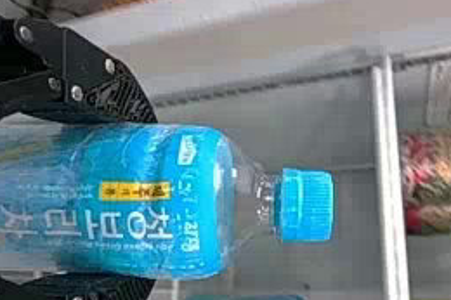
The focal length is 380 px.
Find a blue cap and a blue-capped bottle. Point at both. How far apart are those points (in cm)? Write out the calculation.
Blue cap: pixel (307, 188), depth ≈ 16.0 cm
Blue-capped bottle: pixel (139, 200), depth ≈ 13.5 cm
Difference across the image ≈ 6.2 cm
Depth difference = 16.0 - 13.5 = 2.5 cm
Distance = sqrt(difference across the image^2 + depth difference^2) = sqrt(6.2^2 + 2.5^2) = 6.7 cm
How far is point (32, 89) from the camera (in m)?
0.113
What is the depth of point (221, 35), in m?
0.301
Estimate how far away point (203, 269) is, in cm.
14.9
